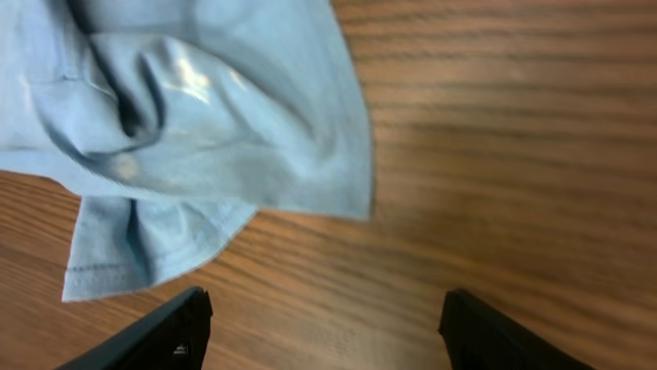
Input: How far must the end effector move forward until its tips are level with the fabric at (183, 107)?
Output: 9.8 centimetres
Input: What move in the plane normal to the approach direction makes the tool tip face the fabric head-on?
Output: left by 7.3 centimetres; up by 3.6 centimetres
